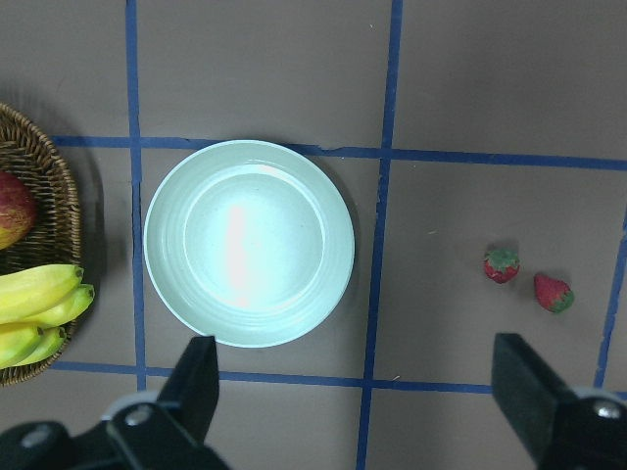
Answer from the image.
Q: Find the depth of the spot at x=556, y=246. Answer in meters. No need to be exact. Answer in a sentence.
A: Relative to the camera, the spot at x=556, y=246 sits at a depth of 0.45 m.
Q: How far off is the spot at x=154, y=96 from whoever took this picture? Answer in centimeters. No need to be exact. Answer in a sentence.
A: The camera is separated from the spot at x=154, y=96 by 43 cm.
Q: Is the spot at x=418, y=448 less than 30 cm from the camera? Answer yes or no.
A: no
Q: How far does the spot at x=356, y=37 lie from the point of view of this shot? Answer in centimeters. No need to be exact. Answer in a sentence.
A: Seen from the camera, the spot at x=356, y=37 lies at a depth of 41 cm.
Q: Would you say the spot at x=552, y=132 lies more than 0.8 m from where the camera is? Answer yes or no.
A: no
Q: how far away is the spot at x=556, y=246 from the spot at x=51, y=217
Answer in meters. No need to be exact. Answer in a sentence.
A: The estimated distance from the spot at x=556, y=246 to the spot at x=51, y=217 is 0.49 m.
